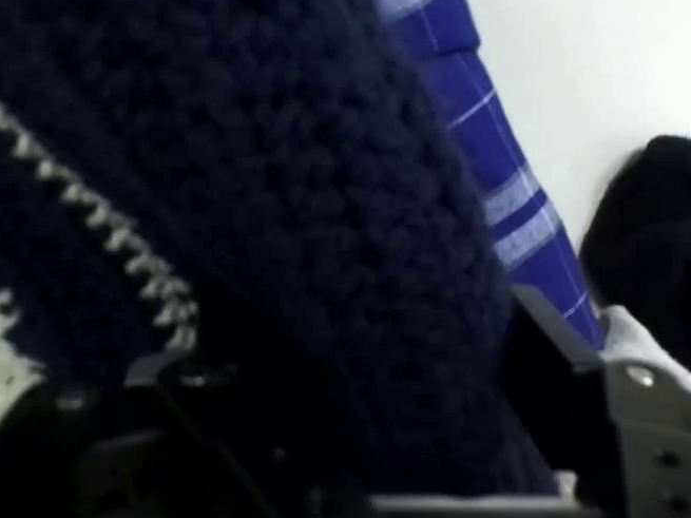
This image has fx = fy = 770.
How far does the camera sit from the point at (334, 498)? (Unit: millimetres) 89 mm or so.
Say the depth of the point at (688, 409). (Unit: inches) 5.0 in.
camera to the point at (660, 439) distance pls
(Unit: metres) The depth is 0.107 m.
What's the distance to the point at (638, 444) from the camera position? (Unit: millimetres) Roughly 106 mm from the viewpoint.
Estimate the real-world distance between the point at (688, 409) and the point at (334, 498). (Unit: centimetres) 6.5 cm
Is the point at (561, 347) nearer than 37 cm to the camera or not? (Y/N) Y.
